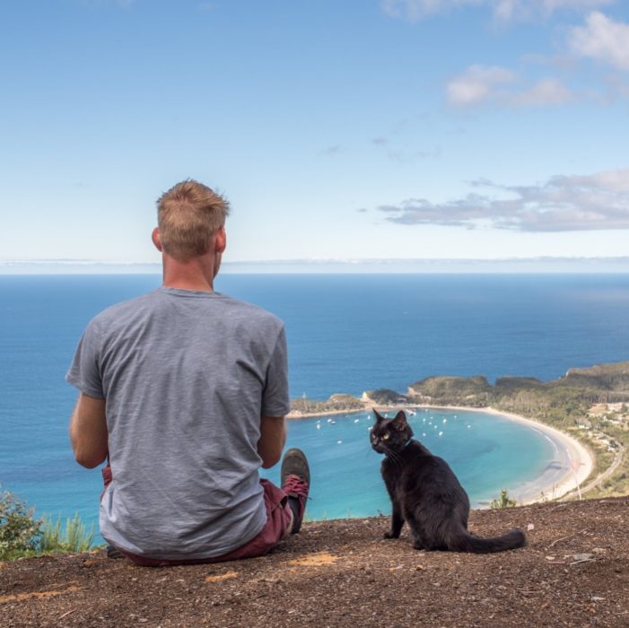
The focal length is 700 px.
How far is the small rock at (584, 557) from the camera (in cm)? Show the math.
Opposite edges: (573, 559), (593, 555)
Actual size ~ 11.6 cm
Apparent size = sqrt((593 - 573)**2 + (559 - 555)**2) = 20 px
Depth = focal length * actual size / apparent size = 700 * 11.6 / 20 = 406.0 cm
